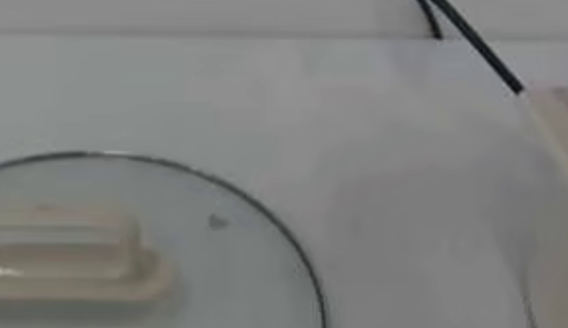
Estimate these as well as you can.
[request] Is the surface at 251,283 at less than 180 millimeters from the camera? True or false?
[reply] False
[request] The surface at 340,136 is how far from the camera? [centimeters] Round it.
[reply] Somewhere near 49 centimeters.
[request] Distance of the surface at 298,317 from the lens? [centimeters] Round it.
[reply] It's roughly 34 centimeters from the lens.
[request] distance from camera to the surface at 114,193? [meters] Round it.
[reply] Looks like 0.40 meters.
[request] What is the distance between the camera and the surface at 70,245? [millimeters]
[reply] 295 millimeters, roughly.
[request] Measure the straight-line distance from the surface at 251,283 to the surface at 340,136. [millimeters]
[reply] It's about 170 millimeters.
